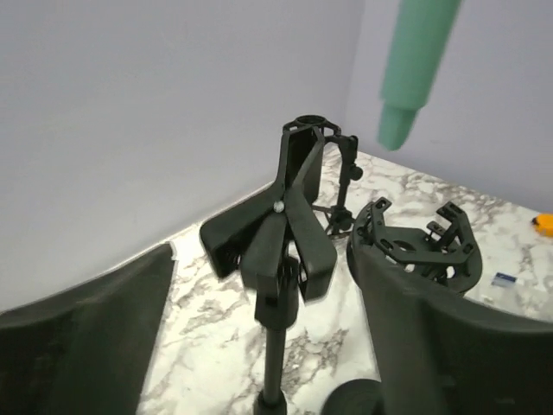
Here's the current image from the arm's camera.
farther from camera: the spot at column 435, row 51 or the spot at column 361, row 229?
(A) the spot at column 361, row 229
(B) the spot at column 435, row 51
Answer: (A)
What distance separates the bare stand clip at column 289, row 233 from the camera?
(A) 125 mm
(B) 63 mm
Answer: (A)
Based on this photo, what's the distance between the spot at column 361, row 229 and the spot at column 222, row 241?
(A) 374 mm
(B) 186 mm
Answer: (B)
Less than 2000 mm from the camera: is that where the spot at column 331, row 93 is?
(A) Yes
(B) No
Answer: (A)
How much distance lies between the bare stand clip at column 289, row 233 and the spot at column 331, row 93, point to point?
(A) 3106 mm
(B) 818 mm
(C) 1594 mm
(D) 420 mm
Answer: (B)
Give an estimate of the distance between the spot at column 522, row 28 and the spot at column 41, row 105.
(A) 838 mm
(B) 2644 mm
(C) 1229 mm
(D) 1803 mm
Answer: (A)
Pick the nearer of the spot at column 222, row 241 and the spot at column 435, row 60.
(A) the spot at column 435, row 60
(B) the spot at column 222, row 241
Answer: (B)
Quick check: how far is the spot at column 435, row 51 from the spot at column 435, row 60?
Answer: 6 mm.
